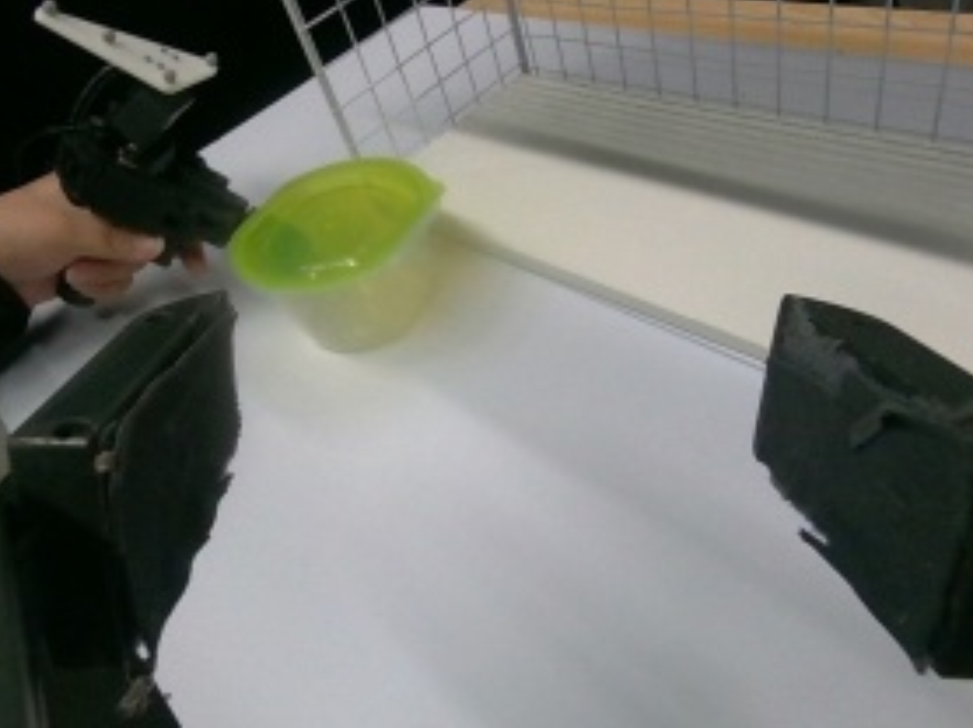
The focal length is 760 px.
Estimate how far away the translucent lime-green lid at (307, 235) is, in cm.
39.2
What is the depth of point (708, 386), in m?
0.314
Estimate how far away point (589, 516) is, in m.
0.287
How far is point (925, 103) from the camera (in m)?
0.401
